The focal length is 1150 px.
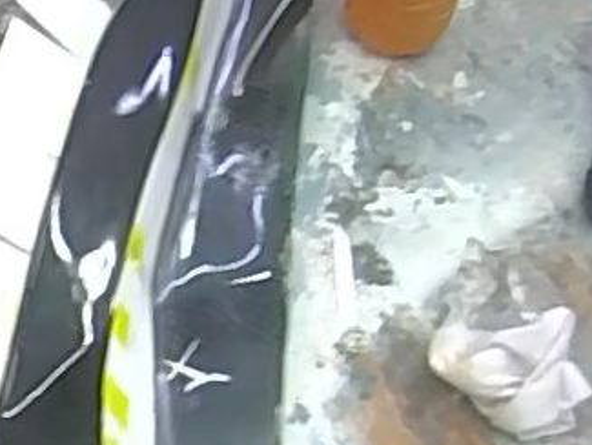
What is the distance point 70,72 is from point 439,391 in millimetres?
253

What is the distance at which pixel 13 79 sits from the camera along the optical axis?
581 millimetres

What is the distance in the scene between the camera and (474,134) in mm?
657

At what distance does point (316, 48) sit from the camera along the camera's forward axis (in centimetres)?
67.8

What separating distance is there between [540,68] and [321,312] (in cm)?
20.3

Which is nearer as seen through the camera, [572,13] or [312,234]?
[312,234]

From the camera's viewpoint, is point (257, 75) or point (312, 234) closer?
point (312, 234)

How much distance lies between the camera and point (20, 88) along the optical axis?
585mm

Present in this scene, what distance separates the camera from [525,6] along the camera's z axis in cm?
70.5

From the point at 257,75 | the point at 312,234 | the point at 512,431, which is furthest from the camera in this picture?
the point at 257,75

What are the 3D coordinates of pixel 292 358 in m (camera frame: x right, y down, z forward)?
(-0.002, 0.068, 0.576)

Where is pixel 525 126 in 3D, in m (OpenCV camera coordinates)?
(0.126, -0.052, 0.664)

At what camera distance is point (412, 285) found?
0.61m

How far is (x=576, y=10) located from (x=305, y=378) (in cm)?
28.5

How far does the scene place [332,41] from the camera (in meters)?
0.68

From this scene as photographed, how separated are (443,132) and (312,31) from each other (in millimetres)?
97

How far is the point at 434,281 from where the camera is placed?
23.94 inches

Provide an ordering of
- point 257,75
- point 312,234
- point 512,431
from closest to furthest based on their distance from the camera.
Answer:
point 512,431 → point 312,234 → point 257,75

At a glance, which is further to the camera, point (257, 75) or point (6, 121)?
point (257, 75)

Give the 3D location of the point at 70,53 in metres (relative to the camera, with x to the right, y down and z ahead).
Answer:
(-0.120, -0.090, 0.612)

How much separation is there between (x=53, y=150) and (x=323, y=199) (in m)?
0.15

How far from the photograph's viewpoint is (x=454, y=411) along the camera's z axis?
0.57 metres

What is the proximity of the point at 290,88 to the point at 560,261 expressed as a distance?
178mm
